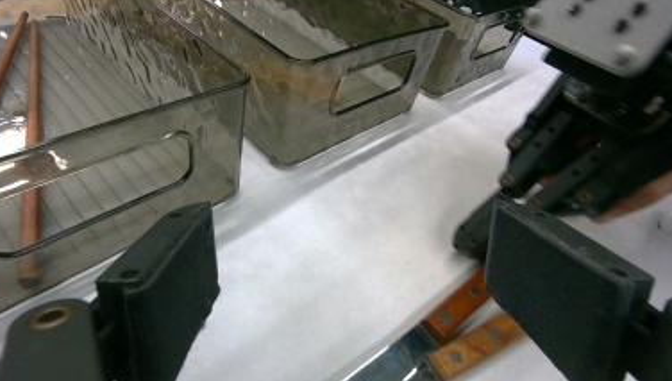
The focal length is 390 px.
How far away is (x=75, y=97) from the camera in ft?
0.839

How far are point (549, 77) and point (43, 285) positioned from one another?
1.655 ft

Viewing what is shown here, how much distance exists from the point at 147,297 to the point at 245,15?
0.405 meters

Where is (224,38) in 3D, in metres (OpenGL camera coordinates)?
(-0.067, 0.091, -0.232)

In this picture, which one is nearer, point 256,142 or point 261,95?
point 261,95

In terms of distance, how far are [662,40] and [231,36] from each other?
199mm

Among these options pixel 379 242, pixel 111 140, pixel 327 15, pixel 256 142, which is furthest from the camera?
pixel 327 15

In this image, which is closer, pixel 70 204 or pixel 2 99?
pixel 70 204

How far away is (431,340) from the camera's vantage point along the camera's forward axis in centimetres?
18.9

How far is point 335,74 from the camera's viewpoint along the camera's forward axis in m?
0.223

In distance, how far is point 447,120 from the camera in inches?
13.49

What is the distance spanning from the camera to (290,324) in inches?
7.10

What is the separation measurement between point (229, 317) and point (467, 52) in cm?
29.8

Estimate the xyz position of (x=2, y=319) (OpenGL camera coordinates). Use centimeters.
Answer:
(-13.7, -5.3, -15.2)

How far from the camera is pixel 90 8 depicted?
0.281 meters

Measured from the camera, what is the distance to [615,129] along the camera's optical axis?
0.183m

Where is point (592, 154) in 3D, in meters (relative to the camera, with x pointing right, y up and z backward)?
(0.124, 0.017, -0.191)

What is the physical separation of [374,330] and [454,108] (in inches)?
9.53

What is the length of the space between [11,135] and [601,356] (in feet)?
0.948

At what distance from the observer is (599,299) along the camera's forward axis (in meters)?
0.071

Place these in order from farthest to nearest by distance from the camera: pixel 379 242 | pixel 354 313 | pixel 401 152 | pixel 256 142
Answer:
pixel 401 152 → pixel 256 142 → pixel 379 242 → pixel 354 313

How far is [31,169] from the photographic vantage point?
0.412ft

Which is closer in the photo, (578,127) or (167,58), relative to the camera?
(578,127)
